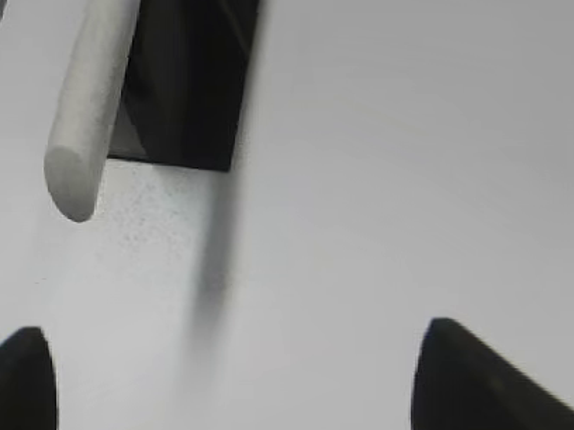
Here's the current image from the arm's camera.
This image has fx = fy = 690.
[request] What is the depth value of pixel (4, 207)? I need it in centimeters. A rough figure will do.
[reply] About 39 centimeters.
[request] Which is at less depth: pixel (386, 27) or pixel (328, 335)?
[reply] Pixel (328, 335).
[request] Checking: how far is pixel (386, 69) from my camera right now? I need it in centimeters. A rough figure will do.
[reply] About 42 centimeters.
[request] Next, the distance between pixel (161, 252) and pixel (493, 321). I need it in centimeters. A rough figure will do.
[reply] About 18 centimeters.
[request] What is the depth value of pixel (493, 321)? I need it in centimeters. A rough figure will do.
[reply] About 37 centimeters.
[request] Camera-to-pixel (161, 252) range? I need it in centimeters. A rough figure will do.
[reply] About 38 centimeters.
